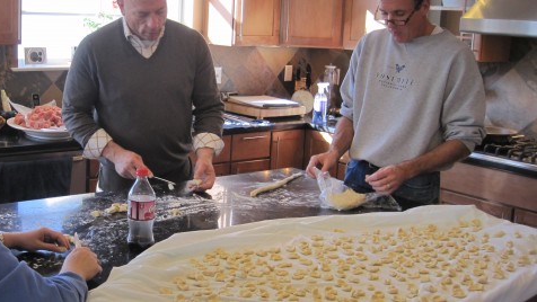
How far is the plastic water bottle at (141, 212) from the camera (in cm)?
181.7
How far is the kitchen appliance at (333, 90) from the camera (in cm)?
471.5
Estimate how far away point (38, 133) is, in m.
3.383
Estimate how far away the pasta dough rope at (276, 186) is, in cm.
242.2
